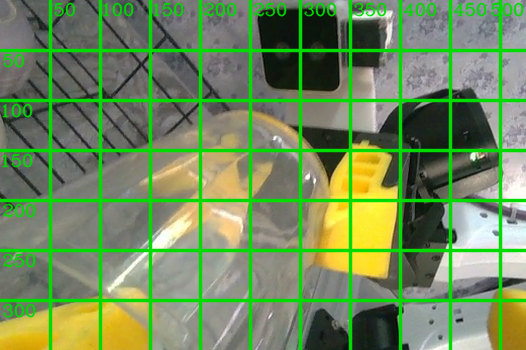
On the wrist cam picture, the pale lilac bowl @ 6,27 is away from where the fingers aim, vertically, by 0.03 m up.
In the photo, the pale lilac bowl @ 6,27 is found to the left of the gripper.
